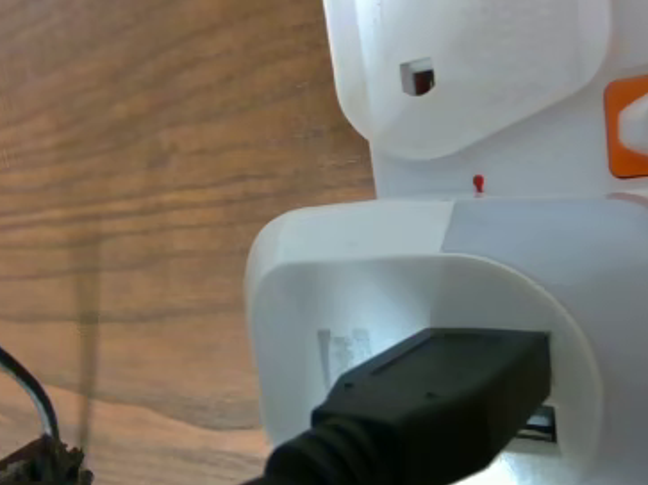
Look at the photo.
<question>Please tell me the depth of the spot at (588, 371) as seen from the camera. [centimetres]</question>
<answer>6.6 centimetres</answer>
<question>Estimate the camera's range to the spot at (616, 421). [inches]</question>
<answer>2.6 inches</answer>
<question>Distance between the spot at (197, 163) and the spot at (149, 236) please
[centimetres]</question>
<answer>3.2 centimetres</answer>
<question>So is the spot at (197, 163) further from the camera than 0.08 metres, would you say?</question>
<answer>Yep</answer>
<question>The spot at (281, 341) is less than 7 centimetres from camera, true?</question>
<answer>Nope</answer>
